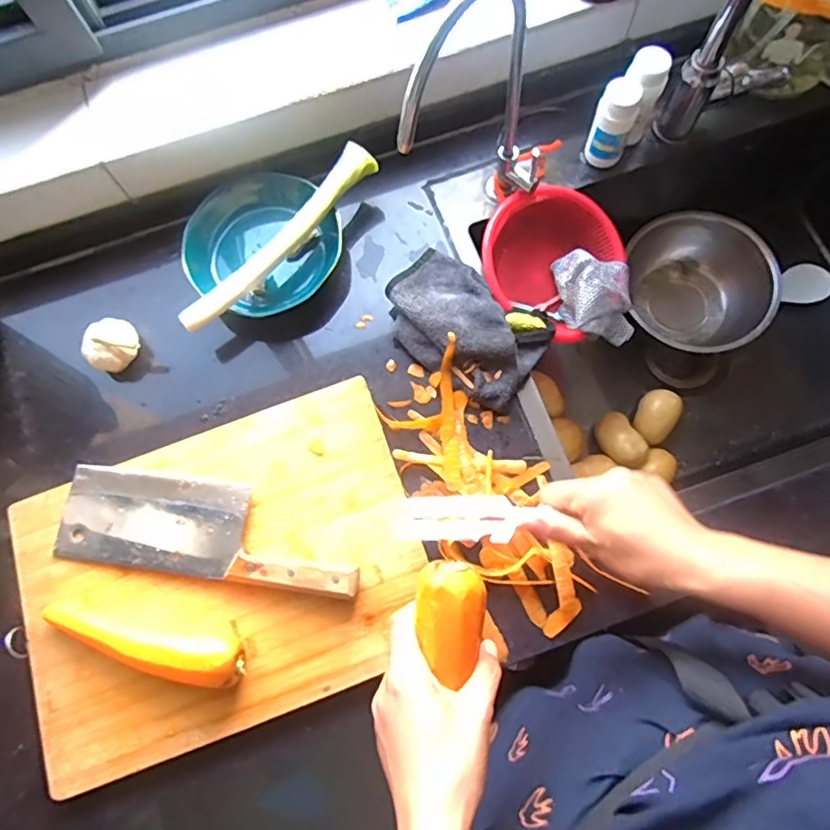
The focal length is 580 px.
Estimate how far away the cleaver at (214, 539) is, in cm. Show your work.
Opposite edges: (58, 528), (358, 570)
Physical size ≈ 28.8 cm
Size in the image = √((358 - 58)² + (570 - 528)²) = 303 px
Depth = focal length · physical size / size in the image = 580 · 28.8 / 303 = 55.1 cm
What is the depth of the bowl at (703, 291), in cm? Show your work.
Opposite edges: (629, 282), (780, 282)
Physical size ≈ 20.8 cm
Size in the image = 780 - 629 = 151 px
Depth = focal length · physical size / size in the image = 580 · 20.8 / 151 = 79.9 cm
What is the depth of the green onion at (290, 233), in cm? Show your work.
Opposite edges: (368, 151), (188, 331)
Physical size ≈ 26.7 cm
Size in the image = √((368 - 188)² + (331 - 151)²) = 255 px
Depth = focal length · physical size / size in the image = 580 · 26.7 / 255 = 60.7 cm
